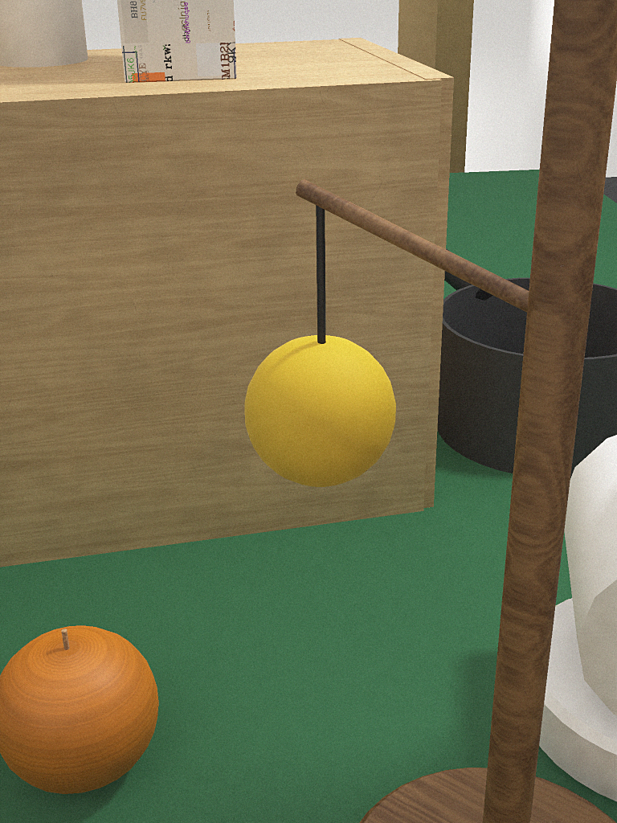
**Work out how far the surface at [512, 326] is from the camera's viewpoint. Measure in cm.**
85.4 cm

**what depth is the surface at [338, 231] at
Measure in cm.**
59.5 cm

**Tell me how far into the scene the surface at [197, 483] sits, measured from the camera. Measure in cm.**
64.8 cm

